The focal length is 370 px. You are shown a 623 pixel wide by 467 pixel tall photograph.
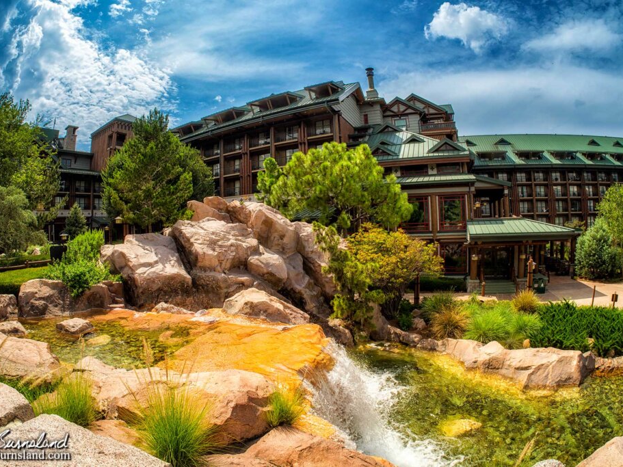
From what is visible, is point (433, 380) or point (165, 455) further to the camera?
point (433, 380)

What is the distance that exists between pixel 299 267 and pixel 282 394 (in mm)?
12277

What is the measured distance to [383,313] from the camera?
17.9 metres

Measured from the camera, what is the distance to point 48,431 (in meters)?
3.34

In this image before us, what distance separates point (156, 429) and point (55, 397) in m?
1.51

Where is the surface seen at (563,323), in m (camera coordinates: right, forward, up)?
(9.12, 13.83, -3.27)

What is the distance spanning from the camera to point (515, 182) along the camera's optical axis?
5296 cm

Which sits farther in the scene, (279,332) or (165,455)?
(279,332)

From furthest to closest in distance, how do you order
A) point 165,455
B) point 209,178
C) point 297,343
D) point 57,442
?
point 209,178 → point 297,343 → point 165,455 → point 57,442

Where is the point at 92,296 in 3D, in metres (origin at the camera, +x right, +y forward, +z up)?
(-8.57, 14.31, -2.46)

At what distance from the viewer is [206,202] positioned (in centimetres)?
1920

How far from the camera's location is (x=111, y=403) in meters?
5.38

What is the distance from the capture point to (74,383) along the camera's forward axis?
4554 mm

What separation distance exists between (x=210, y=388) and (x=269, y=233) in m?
13.1

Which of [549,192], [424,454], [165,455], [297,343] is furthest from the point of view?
[549,192]

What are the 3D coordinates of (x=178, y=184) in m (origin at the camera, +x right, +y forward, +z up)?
(-7.94, 22.03, 2.91)

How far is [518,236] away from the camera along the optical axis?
76.1 ft

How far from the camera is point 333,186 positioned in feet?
70.8

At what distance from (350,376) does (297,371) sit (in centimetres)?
235

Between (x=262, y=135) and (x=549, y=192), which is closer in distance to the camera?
(x=262, y=135)

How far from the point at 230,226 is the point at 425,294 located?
511 inches

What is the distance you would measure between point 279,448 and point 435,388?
22.6ft

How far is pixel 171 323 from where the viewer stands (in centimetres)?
1187
